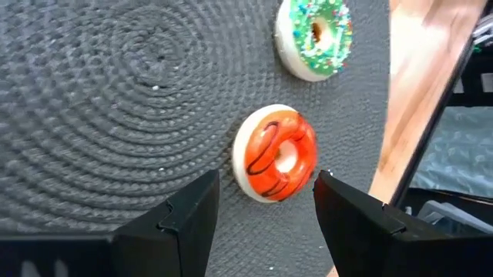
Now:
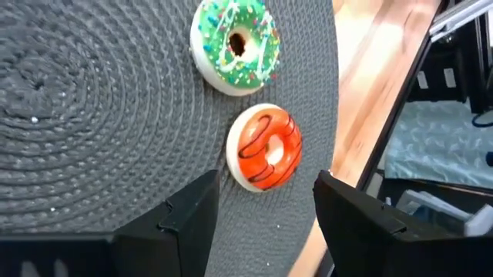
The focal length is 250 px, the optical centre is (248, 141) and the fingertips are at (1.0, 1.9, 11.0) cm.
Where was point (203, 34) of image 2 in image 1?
[294, 21]
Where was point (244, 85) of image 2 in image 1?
[320, 70]
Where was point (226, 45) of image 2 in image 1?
[310, 32]
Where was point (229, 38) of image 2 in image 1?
[310, 26]
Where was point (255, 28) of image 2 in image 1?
[333, 18]
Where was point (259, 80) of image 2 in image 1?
[333, 67]
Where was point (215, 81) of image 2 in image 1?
[296, 66]
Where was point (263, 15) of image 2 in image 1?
[340, 7]
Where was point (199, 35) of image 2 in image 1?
[290, 22]
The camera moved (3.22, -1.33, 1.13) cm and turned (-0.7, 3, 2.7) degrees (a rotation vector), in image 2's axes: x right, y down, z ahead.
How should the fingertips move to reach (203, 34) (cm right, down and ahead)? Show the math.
Match in image 1: (294, 21)
Lens distortion: small
With the camera's turn undone = (294, 21) rotated by (0.7, -3, -2.7) degrees = (275, 16)
Disparity in x = 275 − 203 = 72 px
Pixels from centre = 275 − 248 = 27 px
Depth = (focal length × move right − pixels from centre × move ahead) ÷ disparity = (250 × 3.22 − 27 × 1.13) ÷ 72 = (805 − 30.51) ÷ 72 = 774.49 ÷ 72 = 10.8 cm
Right of the camera = (x − centre x) × depth ÷ focal length = (203 − 248) × 10.8 ÷ 250 = -1.9 cm
Down from the camera = (y − centre y) × depth ÷ focal length = (34 − 141) × 10.8 ÷ 250 = -4.6 cm
Offset = (right, down, depth) − fingertips = (-1.9, -4.6, 10.8) − (1.0, 1.9, 11.0) = (-2.9, -6.5, -0.2) cm
Between the fingers? no
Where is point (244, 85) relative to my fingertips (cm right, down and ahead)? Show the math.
Match in image 1: (320, 70)
Lens distortion: small
With the camera's turn undone = (320, 70) rotated by (0.7, -3, -2.7) degrees = (303, 65)
Disparity in x = 303 − 244 = 59 px
Pixels from centre = 303 − 248 = 55 px
Depth = (focal length × move right − pixels from centre × move ahead) ÷ disparity = (250 × 3.22 − 55 × 1.13) ÷ 59 = (805 − 62.15) ÷ 59 = 742.85 ÷ 59 = 12.6 cm
Right of the camera = (x − centre x) × depth ÷ focal length = (244 − 248) × 12.6 ÷ 250 = -0.2 cm
Down from the camera = (y − centre y) × depth ÷ focal length = (85 − 141) × 12.6 ÷ 250 = -2.8 cm
Offset = (right, down, depth) − fingertips = (-0.2, -2.8, 12.6) − (1.0, 1.9, 11.0) = (-1.2, -4.7, 1.6) cm
Between the fingers? no
